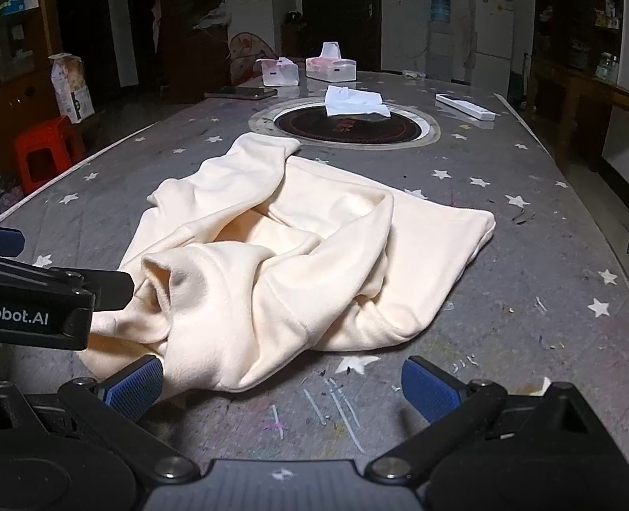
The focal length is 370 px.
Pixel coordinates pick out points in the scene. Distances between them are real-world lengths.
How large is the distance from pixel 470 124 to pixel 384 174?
12.88 inches

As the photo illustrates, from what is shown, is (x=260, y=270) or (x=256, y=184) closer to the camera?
(x=260, y=270)

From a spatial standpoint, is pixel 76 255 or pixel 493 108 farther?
pixel 493 108

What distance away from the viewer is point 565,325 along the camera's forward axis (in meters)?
0.215

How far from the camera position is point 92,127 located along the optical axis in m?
1.944

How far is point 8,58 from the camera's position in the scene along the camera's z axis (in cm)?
145.1

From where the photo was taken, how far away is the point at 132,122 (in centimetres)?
307.3

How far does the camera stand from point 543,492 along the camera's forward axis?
0.137 feet

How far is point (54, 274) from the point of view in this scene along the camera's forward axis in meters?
0.110

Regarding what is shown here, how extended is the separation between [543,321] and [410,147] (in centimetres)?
31.7

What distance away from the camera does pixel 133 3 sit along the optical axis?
3.449 metres

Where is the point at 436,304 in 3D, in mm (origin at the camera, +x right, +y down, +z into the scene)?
(75, 30, 218)

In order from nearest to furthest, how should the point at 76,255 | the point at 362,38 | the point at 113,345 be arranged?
the point at 113,345, the point at 76,255, the point at 362,38

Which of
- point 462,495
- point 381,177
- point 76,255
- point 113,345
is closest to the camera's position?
point 462,495

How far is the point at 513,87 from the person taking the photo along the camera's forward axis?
3733 mm

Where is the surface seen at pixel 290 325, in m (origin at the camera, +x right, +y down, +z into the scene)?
(-0.011, 0.034, 0.178)

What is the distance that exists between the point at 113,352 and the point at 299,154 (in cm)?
33.2

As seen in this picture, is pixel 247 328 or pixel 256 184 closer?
pixel 247 328

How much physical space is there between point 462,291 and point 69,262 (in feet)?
1.019

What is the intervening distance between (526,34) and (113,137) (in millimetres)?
4714

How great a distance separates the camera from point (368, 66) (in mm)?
4341

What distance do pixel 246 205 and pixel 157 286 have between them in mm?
108

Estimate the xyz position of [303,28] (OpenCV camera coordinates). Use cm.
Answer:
(-8.3, -280.7, 398.0)
